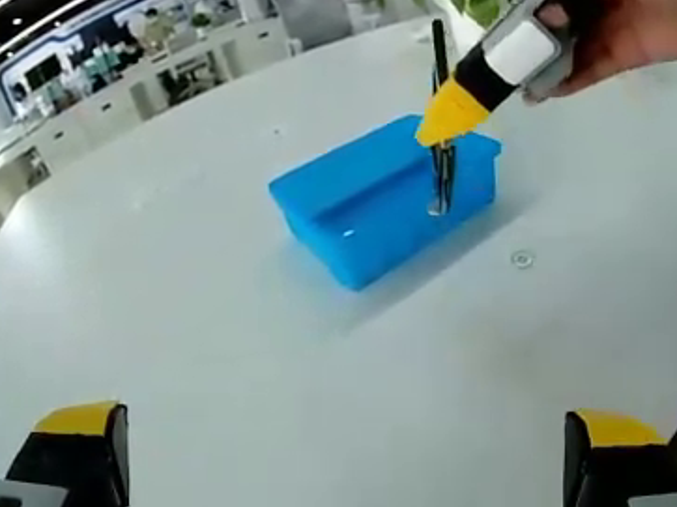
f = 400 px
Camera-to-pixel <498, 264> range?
Around 27 cm.
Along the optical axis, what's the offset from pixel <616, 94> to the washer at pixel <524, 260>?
Estimated -16 cm.
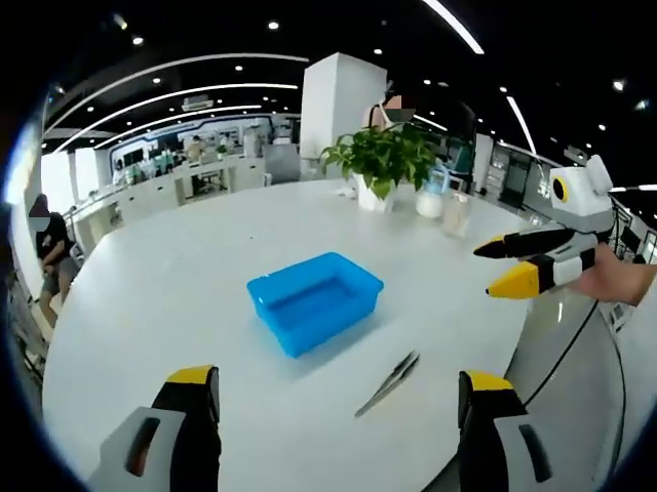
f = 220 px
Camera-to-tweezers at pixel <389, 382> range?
Around 24 cm.
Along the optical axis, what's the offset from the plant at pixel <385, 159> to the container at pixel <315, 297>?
Estimated -22 cm.
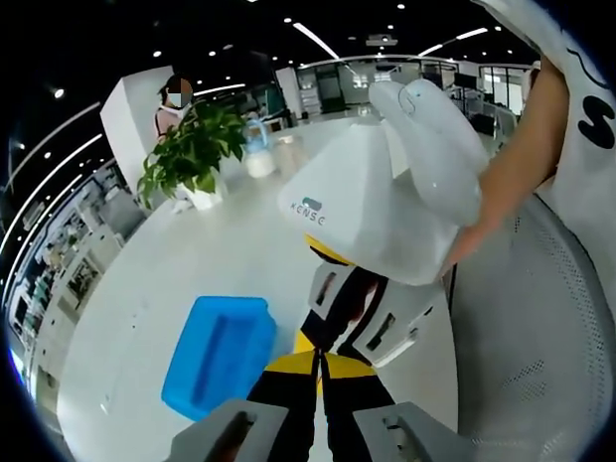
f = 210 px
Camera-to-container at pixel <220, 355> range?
Around 24 cm.
